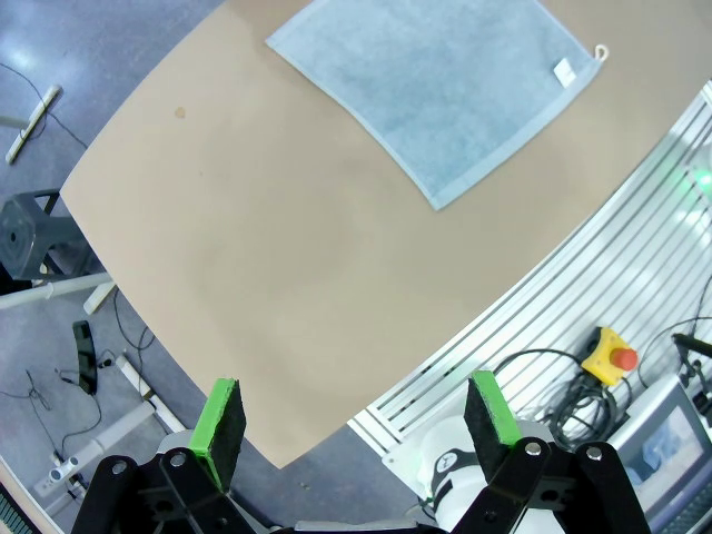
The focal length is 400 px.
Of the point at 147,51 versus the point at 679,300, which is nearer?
the point at 679,300

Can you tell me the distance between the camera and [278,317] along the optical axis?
1.777 feet

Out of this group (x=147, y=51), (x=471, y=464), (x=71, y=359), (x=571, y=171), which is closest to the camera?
(x=571, y=171)

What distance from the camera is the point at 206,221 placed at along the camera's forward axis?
0.537 metres

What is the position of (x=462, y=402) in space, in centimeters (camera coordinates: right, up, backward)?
(18.9, -22.6, -67.4)

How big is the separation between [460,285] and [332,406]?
9.58 inches

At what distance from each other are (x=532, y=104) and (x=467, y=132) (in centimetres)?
10.5

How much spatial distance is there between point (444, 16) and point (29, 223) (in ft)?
4.694

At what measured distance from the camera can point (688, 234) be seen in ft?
1.963

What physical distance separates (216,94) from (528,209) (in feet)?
1.518

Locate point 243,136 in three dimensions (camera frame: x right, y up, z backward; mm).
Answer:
(-154, 190, -520)

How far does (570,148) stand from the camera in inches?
18.95

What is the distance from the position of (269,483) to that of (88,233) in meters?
1.391

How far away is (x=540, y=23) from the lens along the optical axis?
461 mm

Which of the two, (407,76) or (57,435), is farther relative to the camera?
(57,435)

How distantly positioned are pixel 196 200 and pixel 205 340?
20.2 cm

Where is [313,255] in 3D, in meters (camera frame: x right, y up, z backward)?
(-0.055, 0.025, -0.528)

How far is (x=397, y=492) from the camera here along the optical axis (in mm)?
1512

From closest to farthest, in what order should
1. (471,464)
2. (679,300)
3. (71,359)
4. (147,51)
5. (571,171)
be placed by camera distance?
(571,171), (471,464), (679,300), (147,51), (71,359)

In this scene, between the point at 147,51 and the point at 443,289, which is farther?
the point at 147,51

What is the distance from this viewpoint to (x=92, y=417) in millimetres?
1600

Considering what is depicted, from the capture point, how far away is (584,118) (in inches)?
18.66

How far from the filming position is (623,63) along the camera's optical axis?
17.93 inches
